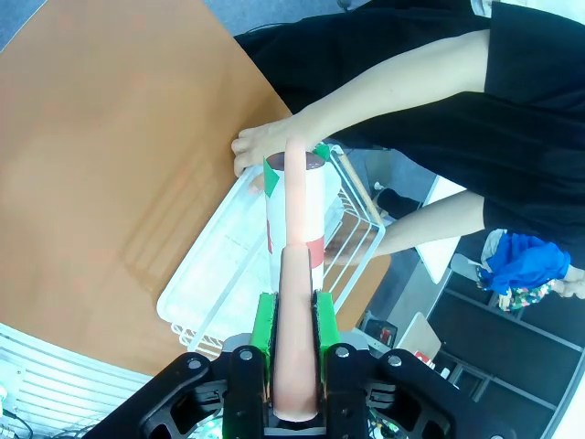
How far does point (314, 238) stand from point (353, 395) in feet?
0.38

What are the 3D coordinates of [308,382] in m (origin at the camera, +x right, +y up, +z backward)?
(0.006, -0.057, -0.111)

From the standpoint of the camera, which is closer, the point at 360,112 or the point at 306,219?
the point at 306,219

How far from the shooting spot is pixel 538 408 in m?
2.82

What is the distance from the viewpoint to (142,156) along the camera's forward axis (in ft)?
1.52

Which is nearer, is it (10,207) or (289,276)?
(289,276)

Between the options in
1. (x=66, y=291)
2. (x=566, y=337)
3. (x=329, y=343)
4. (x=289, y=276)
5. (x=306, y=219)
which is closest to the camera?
(x=329, y=343)

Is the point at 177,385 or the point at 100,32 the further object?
the point at 100,32

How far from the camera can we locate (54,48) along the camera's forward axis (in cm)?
31.3

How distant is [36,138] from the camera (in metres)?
0.34

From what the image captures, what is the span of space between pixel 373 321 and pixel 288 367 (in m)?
2.37

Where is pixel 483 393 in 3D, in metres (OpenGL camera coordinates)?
(2.551, -2.250, -3.490)

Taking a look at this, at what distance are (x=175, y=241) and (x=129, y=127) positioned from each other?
0.21m

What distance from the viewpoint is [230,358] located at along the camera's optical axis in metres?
0.11

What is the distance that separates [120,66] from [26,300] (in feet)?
1.23

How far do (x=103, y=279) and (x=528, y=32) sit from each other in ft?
2.43

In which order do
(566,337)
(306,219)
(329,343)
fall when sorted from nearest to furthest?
(329,343), (306,219), (566,337)

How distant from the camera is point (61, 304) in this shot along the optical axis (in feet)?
1.39

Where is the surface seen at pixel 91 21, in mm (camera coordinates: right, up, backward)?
(-276, 280, -335)

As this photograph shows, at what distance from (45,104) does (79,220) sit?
177 mm

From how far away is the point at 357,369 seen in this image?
101mm

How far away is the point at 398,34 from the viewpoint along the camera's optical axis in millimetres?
520

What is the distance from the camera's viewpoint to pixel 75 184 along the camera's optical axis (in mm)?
400
